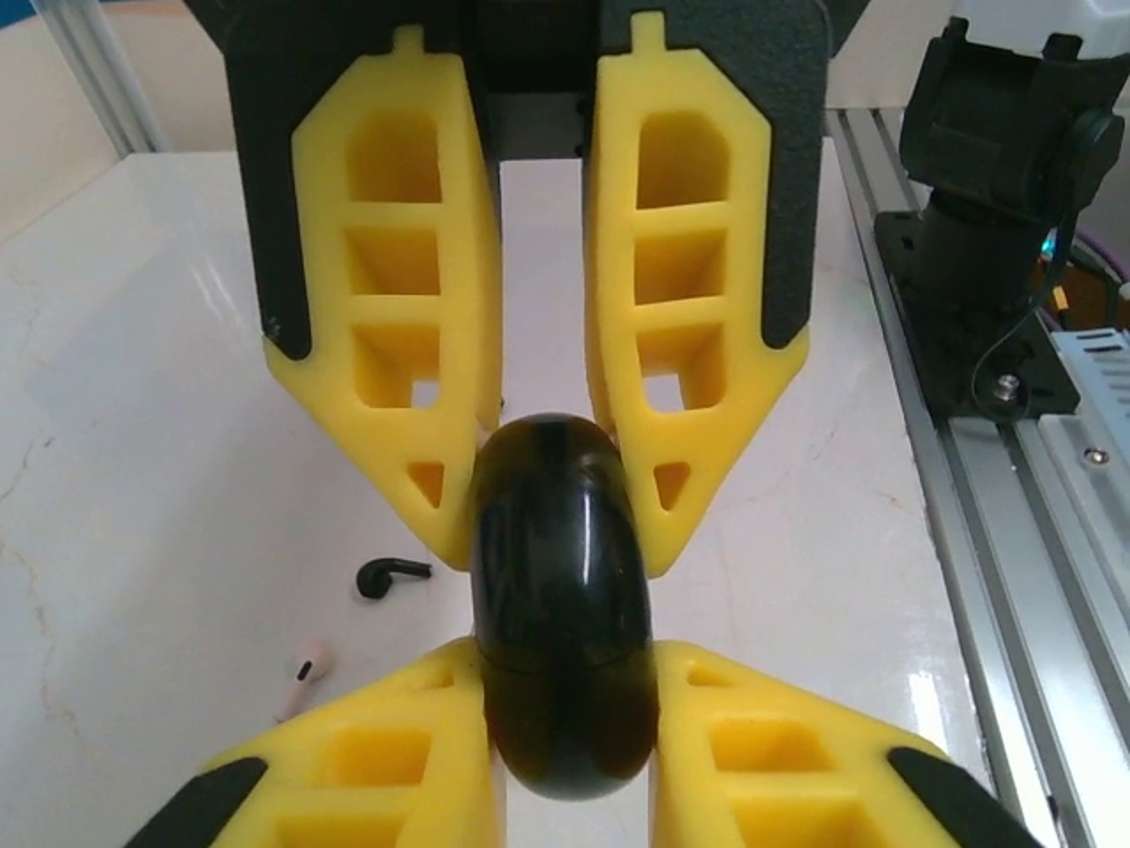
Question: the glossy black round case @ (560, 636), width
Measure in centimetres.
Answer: 1.9

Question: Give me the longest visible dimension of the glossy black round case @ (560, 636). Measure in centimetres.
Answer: 4.3

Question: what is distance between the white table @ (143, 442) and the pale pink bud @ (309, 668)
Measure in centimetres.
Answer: 20.3

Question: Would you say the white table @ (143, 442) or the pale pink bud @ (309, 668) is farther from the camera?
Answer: white table

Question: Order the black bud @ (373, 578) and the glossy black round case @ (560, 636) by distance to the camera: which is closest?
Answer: glossy black round case

